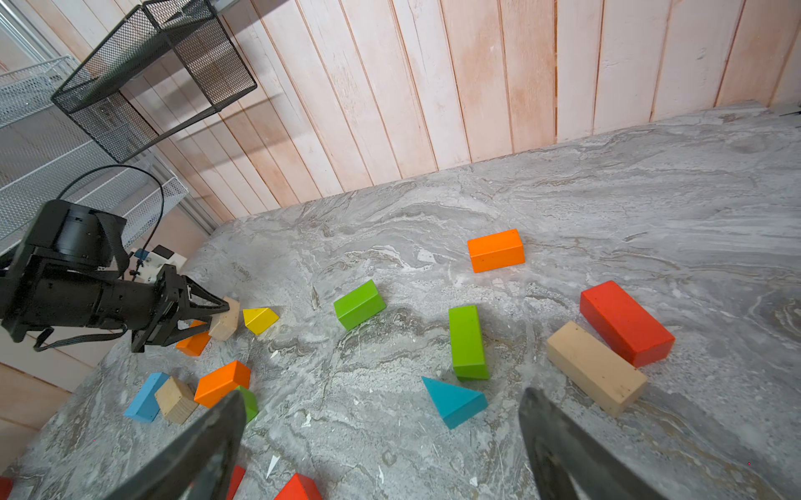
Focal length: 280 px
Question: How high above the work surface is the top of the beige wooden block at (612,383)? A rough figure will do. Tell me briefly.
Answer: It reaches 3 cm.

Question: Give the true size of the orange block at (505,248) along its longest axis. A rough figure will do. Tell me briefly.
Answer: Maybe 6 cm.

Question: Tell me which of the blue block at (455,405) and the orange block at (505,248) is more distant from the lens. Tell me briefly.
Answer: The orange block.

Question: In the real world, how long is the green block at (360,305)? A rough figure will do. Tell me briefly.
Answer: Probably 6 cm.

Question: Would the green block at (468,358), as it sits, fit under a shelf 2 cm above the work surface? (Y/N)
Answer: N.

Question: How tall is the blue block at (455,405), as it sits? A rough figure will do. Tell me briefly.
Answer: Its top is 3 cm up.

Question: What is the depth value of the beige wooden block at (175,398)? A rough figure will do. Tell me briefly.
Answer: Depth: 38 cm.

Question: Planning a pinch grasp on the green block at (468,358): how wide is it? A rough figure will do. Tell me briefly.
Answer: Maybe 3 cm.

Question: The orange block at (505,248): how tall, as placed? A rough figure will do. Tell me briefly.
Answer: Its top is 3 cm up.

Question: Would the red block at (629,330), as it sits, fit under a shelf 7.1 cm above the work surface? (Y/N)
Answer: Y.

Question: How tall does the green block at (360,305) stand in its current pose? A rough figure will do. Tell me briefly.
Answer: It stands 3 cm high.

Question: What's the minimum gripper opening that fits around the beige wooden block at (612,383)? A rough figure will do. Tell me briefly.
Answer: roughly 4 cm

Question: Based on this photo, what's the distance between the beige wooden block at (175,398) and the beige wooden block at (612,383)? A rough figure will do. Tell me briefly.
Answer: Around 50 cm.

